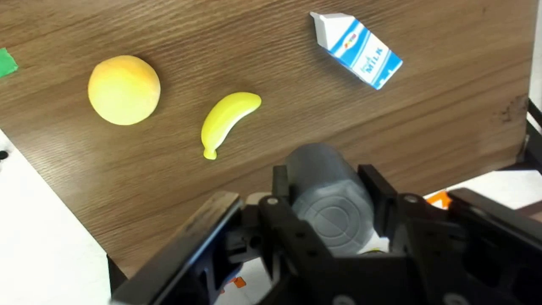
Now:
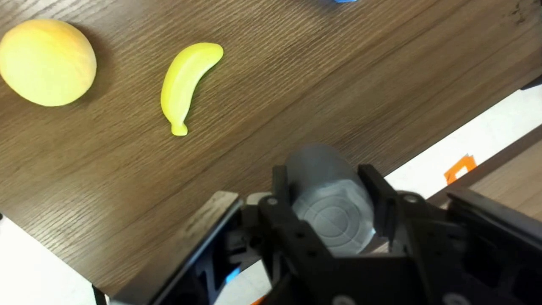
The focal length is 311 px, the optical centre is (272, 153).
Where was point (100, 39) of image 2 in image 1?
[165, 72]
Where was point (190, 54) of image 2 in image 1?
[235, 100]
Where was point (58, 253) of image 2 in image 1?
[87, 227]
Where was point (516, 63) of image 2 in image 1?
[495, 151]
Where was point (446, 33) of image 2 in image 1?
[444, 118]
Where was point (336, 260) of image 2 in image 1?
on the gripper
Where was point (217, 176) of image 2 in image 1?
[230, 192]
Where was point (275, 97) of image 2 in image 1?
[292, 141]
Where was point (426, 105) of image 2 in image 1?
[414, 170]
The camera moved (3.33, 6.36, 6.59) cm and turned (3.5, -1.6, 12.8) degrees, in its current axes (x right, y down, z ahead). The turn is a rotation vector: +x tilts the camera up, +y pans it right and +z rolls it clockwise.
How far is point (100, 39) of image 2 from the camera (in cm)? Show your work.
Match in image 1: (165, 72)
Lens distortion: small
With the camera's turn undone = (165, 72) rotated by (-3.5, 1.6, -12.8) degrees = (163, 117)
Parallax in y = 117 - 39 = 78 px
Pixels from centre = 117 - 153 = -36 px
Depth = (focal length × move down - pixels from centre × move ahead) / parallax = (311 × 6.36 - (-36) × 6.59) / 78 = (1977.96 - (-237.24)) / 78 = 2215.2 / 78 = 28.4 cm
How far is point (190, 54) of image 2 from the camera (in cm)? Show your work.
Match in image 1: (235, 100)
Lens distortion: small
With the camera's turn undone = (235, 100) rotated by (-3.5, 1.6, -12.8) degrees = (235, 128)
Parallax in y = 128 - 54 = 74 px
Pixels from centre = 128 - 153 = -25 px
Depth = (focal length × move down - pixels from centre × move ahead) / parallax = (311 × 6.36 - (-25) × 6.59) / 74 = (1977.96 - (-164.75)) / 74 = 2142.71 / 74 = 29.0 cm
